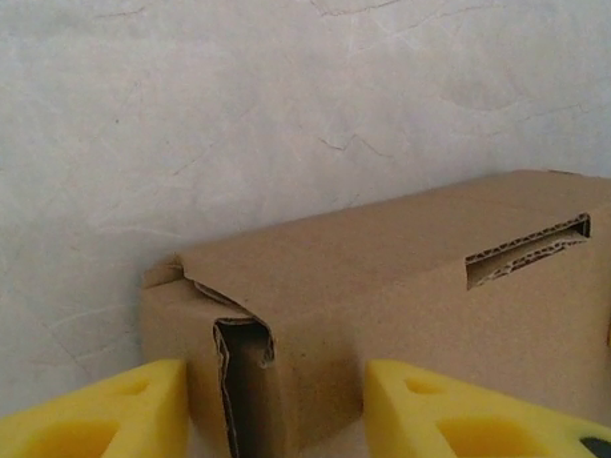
the cardboard at <490, 281> side relative to gripper (left/right): right
depth reading for the cardboard at <490, 281>: 0.122 meters
